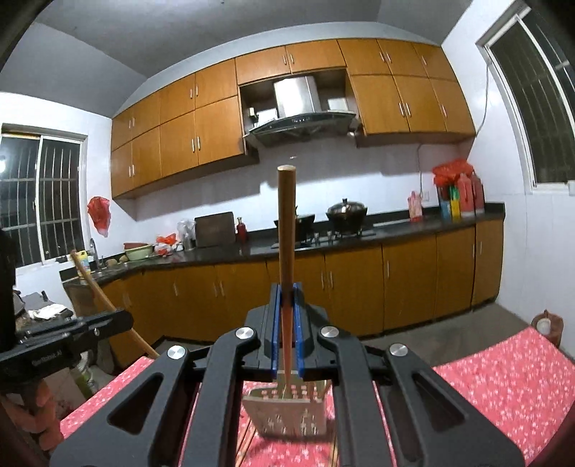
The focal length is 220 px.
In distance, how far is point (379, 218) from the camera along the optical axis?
1.821m

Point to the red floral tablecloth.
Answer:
(503, 377)

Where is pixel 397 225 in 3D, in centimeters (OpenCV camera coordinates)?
(85.2, -5.9, 157.3)

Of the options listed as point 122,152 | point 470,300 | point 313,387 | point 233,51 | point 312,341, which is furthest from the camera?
point 122,152

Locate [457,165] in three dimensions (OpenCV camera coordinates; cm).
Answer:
(153.3, -61.3, 149.6)

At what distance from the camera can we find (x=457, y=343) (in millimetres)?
1015

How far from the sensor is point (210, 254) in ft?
5.540

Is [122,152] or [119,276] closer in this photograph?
[119,276]

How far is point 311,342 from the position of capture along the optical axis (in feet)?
0.238

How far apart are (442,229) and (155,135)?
2.496m

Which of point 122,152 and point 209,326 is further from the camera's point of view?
point 122,152

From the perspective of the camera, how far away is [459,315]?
1.294 m

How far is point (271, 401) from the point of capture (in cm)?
24.8

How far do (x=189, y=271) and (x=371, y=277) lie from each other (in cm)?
128.7

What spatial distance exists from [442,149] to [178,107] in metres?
2.525

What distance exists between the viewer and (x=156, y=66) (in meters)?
1.483

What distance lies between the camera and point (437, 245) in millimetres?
1256

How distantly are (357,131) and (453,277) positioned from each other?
1.369 m
